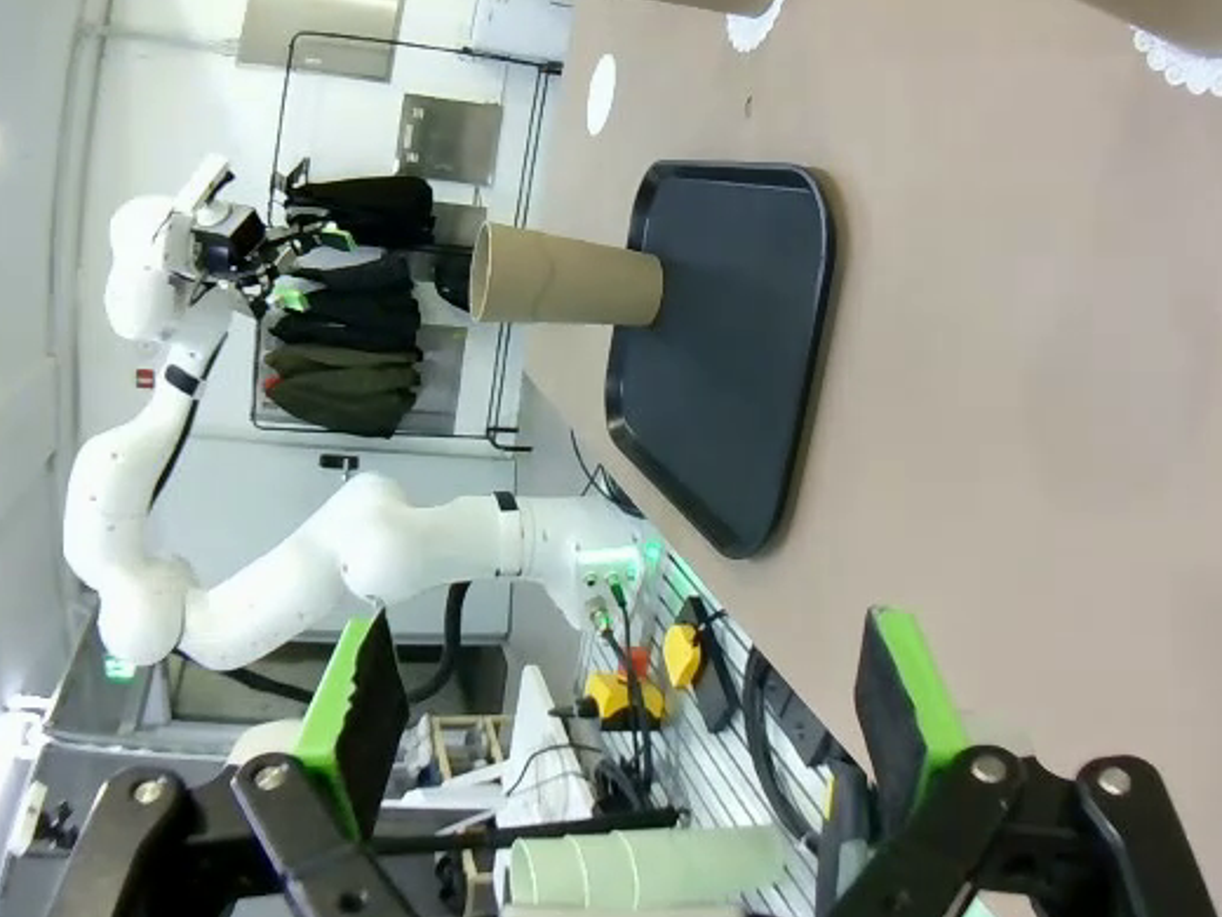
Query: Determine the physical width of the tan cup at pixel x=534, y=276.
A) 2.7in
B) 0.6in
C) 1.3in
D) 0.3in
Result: A
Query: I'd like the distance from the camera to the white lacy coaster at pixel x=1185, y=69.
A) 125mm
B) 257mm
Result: B
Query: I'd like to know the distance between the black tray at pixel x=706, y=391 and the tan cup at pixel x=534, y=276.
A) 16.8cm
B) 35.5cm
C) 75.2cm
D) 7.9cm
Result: A
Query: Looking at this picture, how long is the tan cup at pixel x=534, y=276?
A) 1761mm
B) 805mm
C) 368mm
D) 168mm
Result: D
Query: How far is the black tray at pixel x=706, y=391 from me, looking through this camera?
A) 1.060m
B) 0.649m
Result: B
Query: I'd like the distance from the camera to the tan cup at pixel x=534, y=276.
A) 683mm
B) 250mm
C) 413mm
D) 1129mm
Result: A
